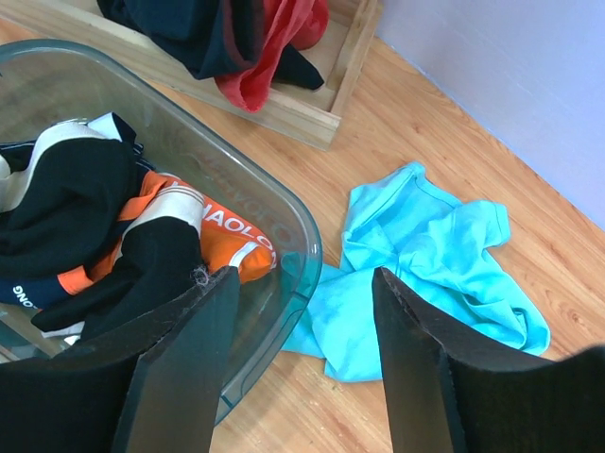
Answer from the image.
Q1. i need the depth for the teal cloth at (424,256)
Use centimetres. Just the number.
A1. 42.5

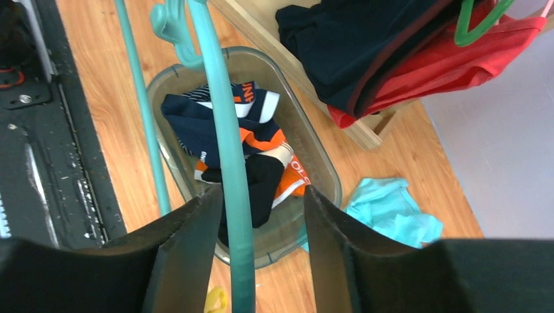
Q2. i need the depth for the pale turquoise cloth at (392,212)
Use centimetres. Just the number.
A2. 58.1

